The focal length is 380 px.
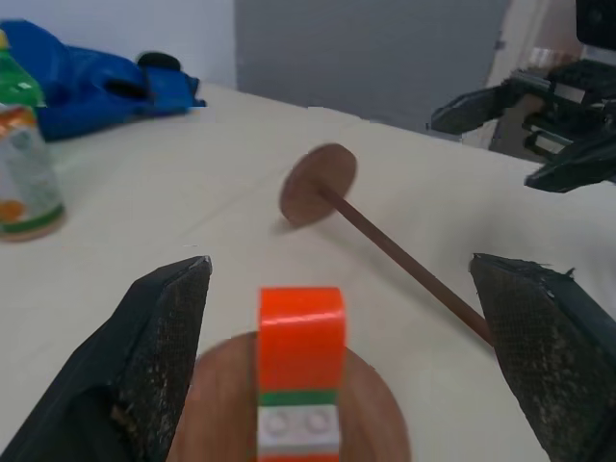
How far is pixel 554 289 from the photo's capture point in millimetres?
71

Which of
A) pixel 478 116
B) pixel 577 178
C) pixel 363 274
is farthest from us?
pixel 363 274

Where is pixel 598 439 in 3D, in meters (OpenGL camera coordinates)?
(0.046, -0.033, -0.062)

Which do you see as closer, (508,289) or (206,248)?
(508,289)

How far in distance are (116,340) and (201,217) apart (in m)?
0.347

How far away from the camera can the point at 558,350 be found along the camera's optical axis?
2.64 inches

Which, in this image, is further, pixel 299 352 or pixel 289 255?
pixel 289 255

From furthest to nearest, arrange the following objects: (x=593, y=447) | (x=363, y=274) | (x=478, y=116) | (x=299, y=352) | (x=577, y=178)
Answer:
1. (x=363, y=274)
2. (x=478, y=116)
3. (x=577, y=178)
4. (x=299, y=352)
5. (x=593, y=447)

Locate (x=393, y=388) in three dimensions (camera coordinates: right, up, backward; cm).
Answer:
(5.2, -9.9, -24.3)

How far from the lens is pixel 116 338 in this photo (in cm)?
6.2

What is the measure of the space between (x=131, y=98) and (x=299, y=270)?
0.451m

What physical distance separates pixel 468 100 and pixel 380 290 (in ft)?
0.517

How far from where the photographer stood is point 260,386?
149 mm

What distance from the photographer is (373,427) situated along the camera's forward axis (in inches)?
8.33

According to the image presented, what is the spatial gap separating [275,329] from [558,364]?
0.091 meters

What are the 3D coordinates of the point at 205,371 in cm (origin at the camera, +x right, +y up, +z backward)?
(-6.4, -8.4, -23.1)

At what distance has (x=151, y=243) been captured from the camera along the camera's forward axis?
35.5 cm

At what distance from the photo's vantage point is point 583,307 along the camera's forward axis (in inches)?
2.62

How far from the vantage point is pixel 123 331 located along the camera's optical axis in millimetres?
63

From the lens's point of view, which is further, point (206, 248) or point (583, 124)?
point (206, 248)

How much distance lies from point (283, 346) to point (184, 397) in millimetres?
65

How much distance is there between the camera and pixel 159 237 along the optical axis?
36.4 centimetres

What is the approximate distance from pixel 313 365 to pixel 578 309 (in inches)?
3.97
